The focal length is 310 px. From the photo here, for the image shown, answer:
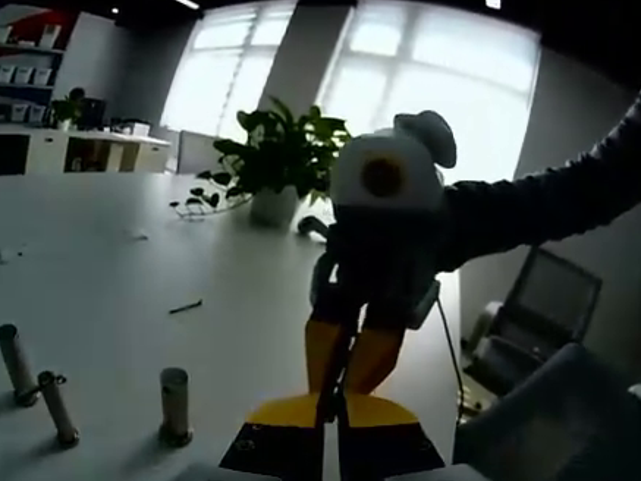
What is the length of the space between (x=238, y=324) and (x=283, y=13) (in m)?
3.721

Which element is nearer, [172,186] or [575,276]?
[172,186]

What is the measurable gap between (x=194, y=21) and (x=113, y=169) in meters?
2.562

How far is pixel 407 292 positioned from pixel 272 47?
360.2cm

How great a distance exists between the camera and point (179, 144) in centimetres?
154.7

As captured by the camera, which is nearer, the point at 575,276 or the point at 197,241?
the point at 197,241

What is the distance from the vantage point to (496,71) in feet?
6.566

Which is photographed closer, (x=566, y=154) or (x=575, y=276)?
(x=575, y=276)

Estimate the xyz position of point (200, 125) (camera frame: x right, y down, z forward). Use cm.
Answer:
(-148.2, -143.8, 346.6)

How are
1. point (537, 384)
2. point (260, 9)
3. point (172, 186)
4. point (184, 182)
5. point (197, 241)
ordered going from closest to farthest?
point (537, 384)
point (197, 241)
point (172, 186)
point (184, 182)
point (260, 9)

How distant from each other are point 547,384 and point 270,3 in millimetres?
4170

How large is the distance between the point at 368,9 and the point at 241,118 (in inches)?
101.24

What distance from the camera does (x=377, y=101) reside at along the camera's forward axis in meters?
2.474

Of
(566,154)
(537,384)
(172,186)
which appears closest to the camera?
(537,384)

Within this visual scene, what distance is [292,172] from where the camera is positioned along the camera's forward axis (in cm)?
78.6

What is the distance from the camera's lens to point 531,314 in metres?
1.311

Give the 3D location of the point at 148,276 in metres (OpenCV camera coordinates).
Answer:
(-0.249, 0.049, 0.400)

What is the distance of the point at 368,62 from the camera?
2.468 m

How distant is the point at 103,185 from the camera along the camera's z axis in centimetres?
75.4

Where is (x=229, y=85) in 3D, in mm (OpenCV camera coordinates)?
(-1070, -1840, 3248)

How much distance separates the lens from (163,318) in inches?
12.73

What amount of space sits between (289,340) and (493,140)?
2.409m

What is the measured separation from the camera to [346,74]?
8.406 feet
